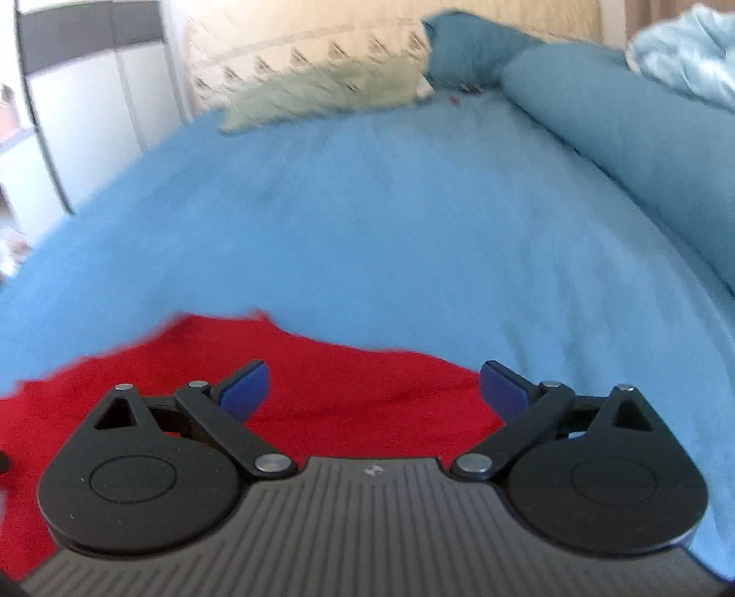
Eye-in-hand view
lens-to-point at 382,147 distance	56.8 centimetres.
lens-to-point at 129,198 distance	56.9 centimetres.
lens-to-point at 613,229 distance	30.6 centimetres.
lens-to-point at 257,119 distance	85.0 centimetres.
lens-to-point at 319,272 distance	31.0 centimetres.
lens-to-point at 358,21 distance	95.4 centimetres.
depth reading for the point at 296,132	73.5 centimetres.
